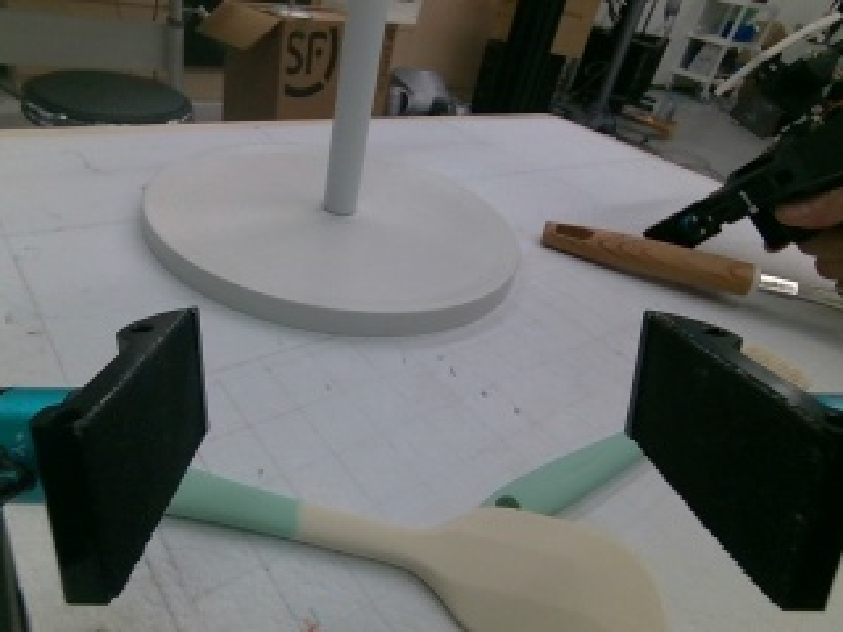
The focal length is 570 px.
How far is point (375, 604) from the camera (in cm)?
15.1
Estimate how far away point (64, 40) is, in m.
1.707
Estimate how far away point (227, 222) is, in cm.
29.0
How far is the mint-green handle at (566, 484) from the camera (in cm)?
19.0
